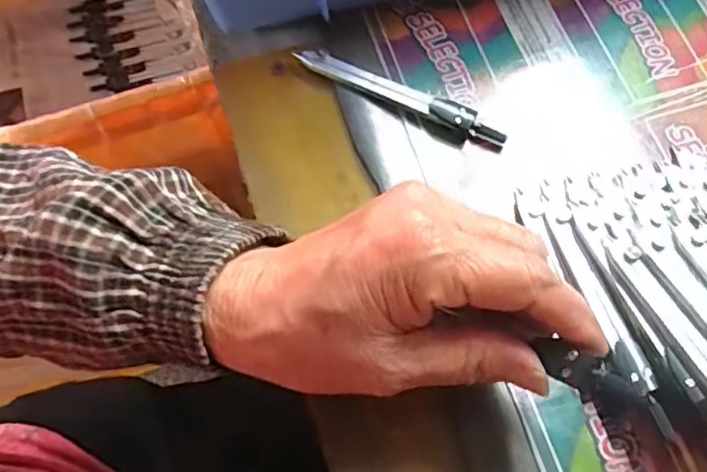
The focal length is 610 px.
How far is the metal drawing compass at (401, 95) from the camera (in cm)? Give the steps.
Opposite edges: (294, 51), (505, 142)
Actual size ≈ 11.8 cm
Size in the image = √((505 - 294)² + (142 - 51)²) = 230 px
Depth = focal length × actual size / size in the image = 610 × 11.8 / 230 = 31.3 cm
